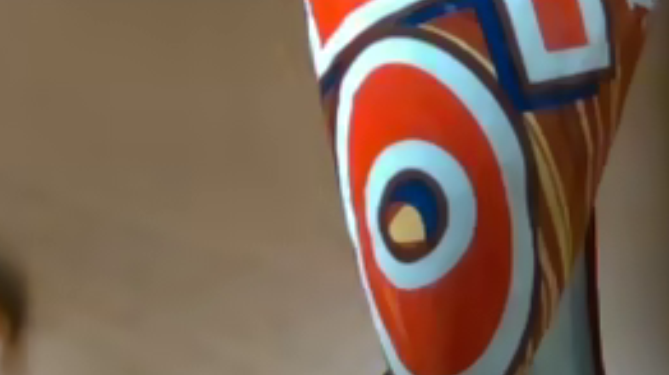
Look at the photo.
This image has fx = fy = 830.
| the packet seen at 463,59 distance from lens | 7.2 centimetres |
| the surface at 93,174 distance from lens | 23.4 centimetres |
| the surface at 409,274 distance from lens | 7.1 centimetres |
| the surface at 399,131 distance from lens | 7.3 centimetres |
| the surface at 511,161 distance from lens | 7.1 centimetres |
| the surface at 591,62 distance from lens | 7.5 centimetres |
